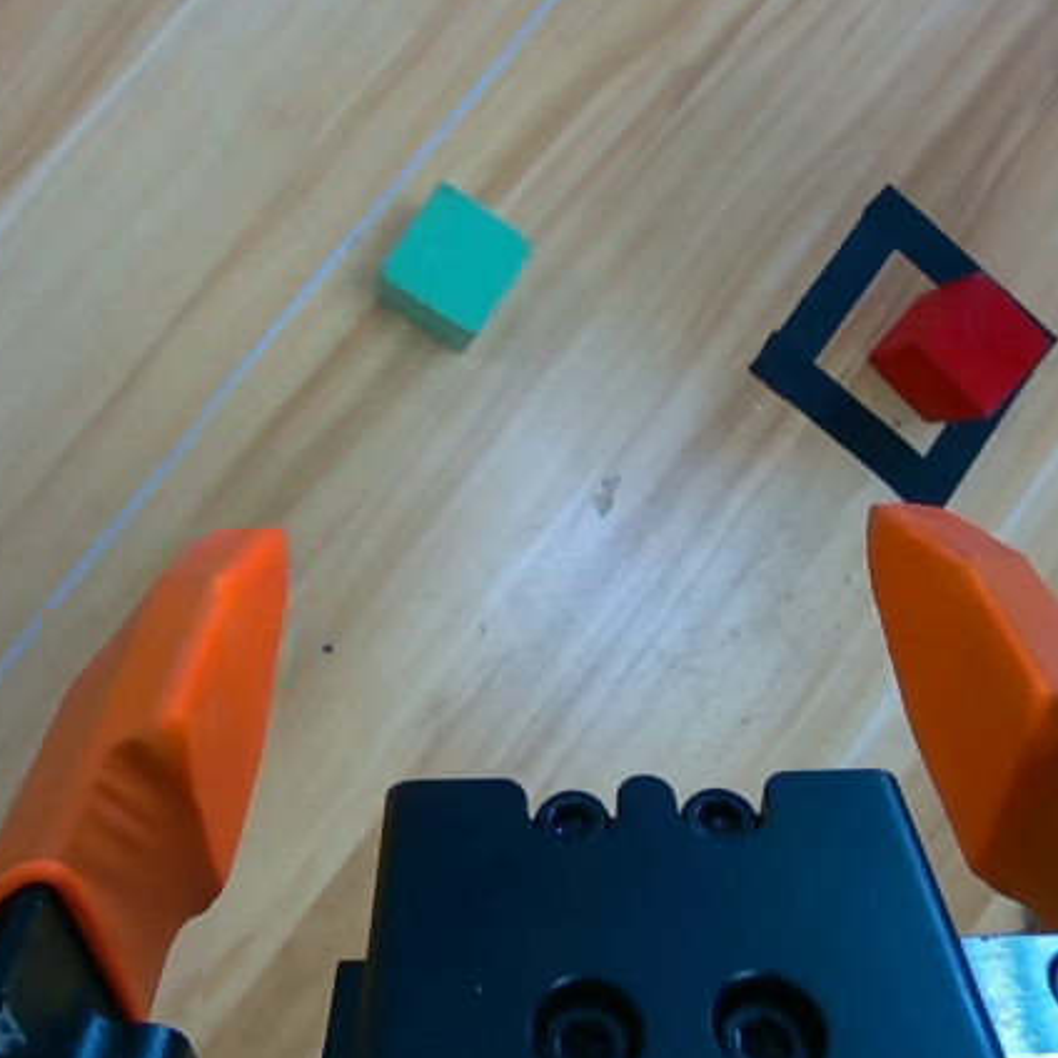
Q: Does the red cube @ (954, 350) measure less than 0.04 m from side to side?
A: Nope.
Q: Which one is more distant from the lens: the green cube @ (455, 265) or the black tape rectangle?
A: The black tape rectangle.
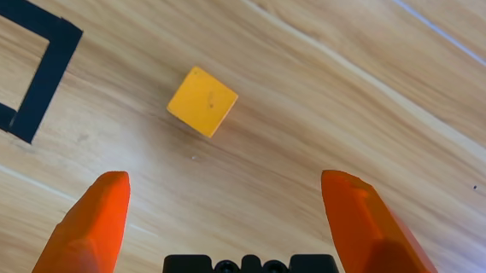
Q: Does the yellow cube measure less than 0.07 m from side to side?
A: Yep.
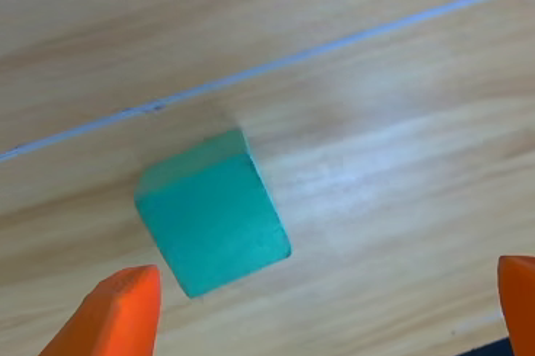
Q: Does the green cube measure less than 0.051 m from side to side?
A: Yep.
